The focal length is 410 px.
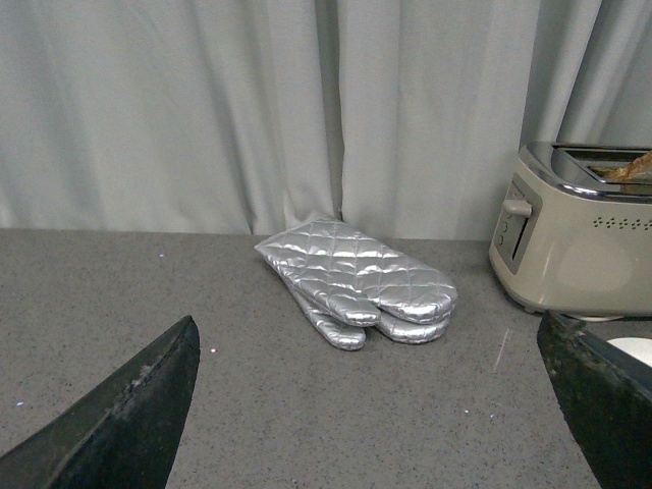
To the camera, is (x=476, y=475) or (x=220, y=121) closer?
(x=476, y=475)

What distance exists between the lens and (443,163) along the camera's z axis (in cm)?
62.0

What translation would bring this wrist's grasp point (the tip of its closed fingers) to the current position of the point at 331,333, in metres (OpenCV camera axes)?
(-0.003, 0.079, 0.376)

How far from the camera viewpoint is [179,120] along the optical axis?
0.58 m

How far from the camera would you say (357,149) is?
586 mm

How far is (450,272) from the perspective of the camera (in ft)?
2.01

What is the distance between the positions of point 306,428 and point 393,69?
1.461ft

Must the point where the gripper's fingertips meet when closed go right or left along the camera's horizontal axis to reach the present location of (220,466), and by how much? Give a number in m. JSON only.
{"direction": "left", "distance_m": 0.102}

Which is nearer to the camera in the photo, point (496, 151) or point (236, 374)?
point (236, 374)

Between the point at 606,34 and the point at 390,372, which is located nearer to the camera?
the point at 390,372

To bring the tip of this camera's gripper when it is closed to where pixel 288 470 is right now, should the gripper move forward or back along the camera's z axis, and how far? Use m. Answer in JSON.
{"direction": "forward", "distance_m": 0.249}

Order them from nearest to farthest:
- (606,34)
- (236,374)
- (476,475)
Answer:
(476,475) < (236,374) < (606,34)

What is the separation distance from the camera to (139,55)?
0.54 m

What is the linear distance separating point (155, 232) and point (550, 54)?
64.9 cm

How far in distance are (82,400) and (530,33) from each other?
2.004 ft

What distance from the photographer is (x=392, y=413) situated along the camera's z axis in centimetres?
40.3

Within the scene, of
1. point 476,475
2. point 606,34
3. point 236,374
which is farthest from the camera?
point 606,34

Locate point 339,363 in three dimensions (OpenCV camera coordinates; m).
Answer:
(0.016, 0.127, 0.458)

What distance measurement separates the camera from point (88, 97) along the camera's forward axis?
0.57 metres

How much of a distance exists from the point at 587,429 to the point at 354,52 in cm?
52.1

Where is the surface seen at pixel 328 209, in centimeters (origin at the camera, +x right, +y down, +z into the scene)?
(0.4, -6.6, 66.0)

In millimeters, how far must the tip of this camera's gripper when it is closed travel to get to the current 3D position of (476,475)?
330

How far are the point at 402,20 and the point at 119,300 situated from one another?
0.52m

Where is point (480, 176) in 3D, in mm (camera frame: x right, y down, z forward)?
(237, -113, 623)

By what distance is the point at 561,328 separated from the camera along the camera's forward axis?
0.294 feet

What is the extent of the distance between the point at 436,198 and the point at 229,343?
39.1 cm

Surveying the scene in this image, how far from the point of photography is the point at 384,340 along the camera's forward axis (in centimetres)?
49.0
